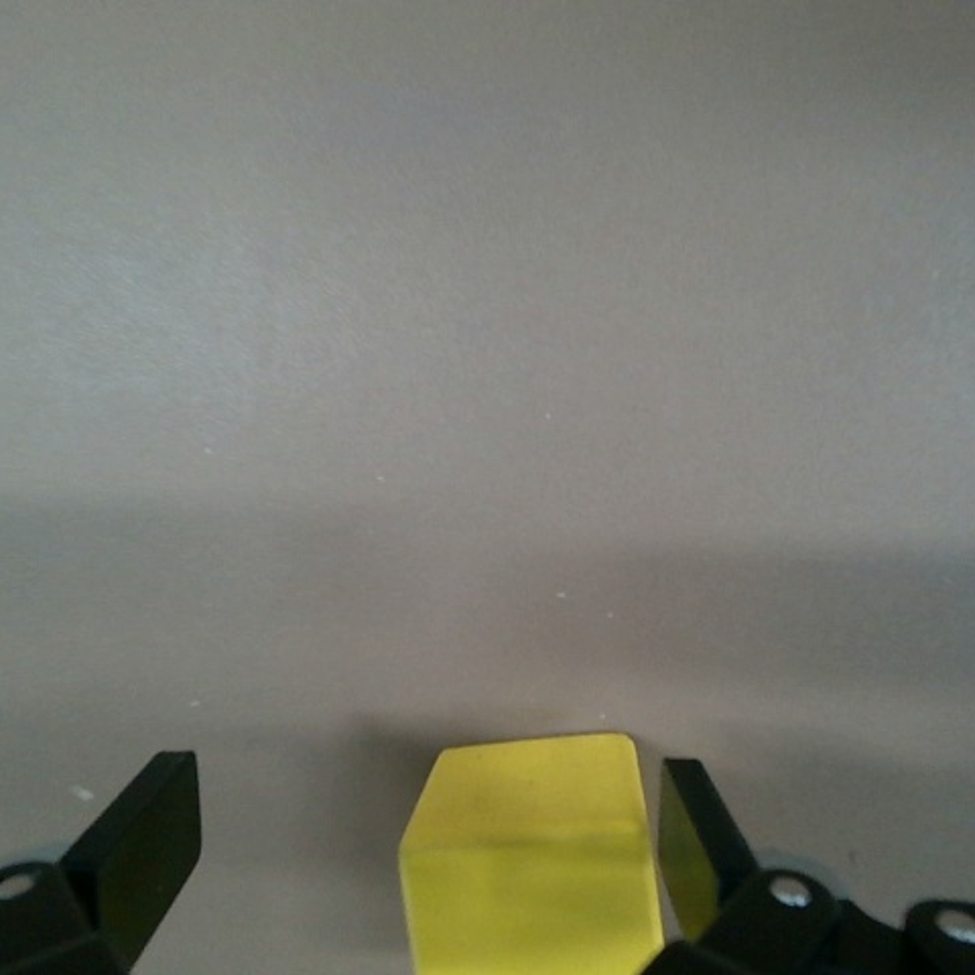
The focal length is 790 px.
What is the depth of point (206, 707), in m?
0.21
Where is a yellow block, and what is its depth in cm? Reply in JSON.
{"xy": [537, 843], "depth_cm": 14.6}
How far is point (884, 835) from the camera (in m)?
0.19
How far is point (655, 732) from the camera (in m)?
0.19
